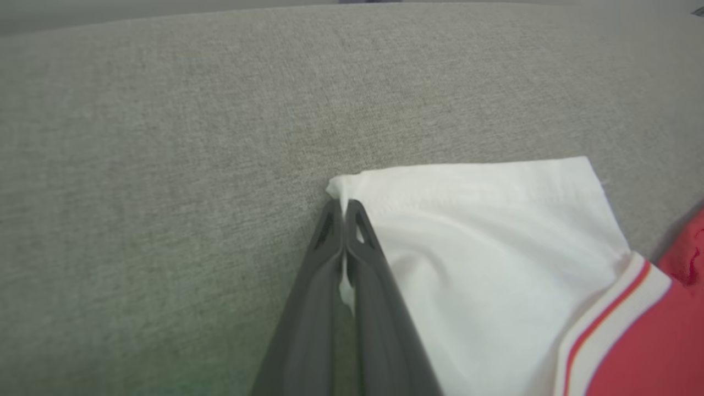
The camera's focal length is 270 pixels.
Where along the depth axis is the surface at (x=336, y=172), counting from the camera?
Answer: 110 millimeters.
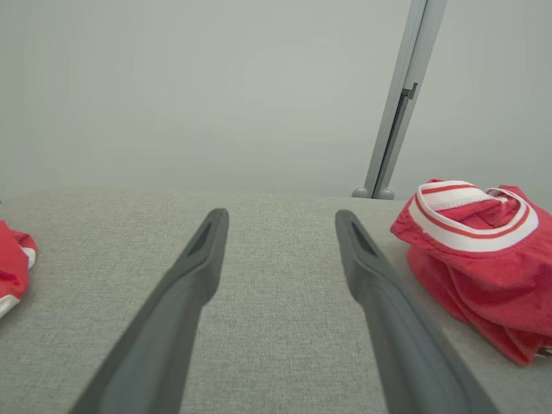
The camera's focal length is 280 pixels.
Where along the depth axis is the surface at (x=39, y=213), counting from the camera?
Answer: 353 millimeters.
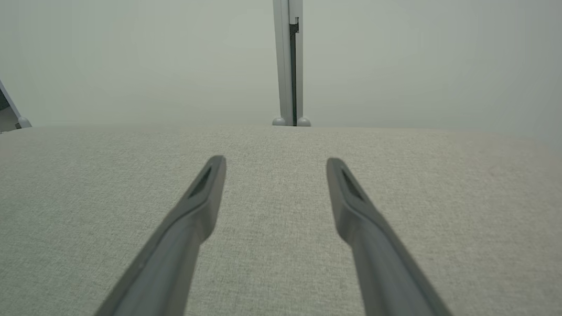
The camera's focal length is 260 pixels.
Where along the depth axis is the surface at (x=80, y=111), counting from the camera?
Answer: 855 millimeters.
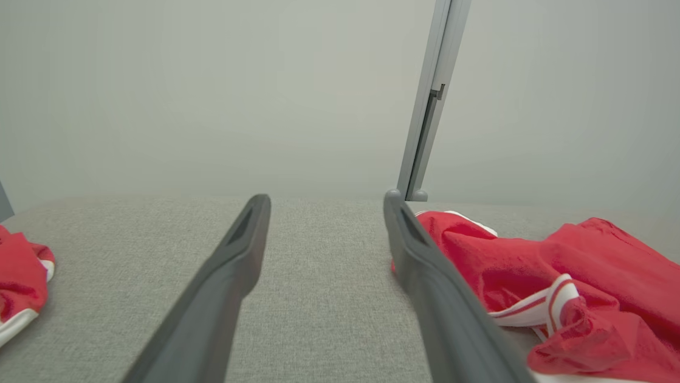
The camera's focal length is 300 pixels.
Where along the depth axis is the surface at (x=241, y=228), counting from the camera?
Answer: 87 millimeters.
